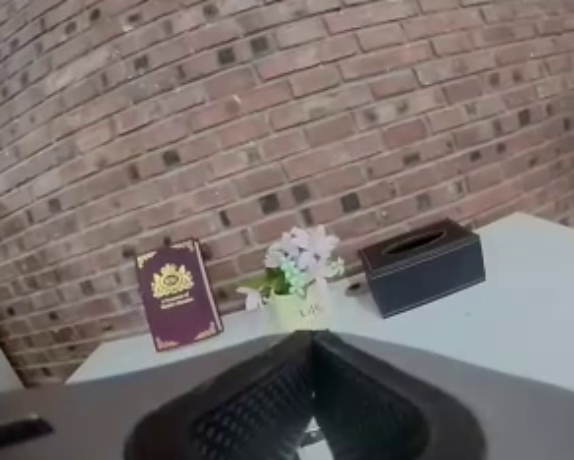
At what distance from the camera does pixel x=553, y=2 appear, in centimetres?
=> Pixel x=553, y=2 is at a depth of 51 centimetres.
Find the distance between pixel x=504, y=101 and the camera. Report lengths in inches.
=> Pixel x=504, y=101 sits 24 inches from the camera.
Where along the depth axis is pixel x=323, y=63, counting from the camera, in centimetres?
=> The range from the camera to pixel x=323, y=63 is 60 centimetres.
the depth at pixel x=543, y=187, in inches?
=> Along the camera's viewing axis, pixel x=543, y=187 is 26 inches out.
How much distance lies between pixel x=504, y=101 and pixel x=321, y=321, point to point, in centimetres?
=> From pixel x=504, y=101 to pixel x=321, y=321 it is 71 centimetres.
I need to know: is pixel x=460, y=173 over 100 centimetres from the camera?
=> Nope.
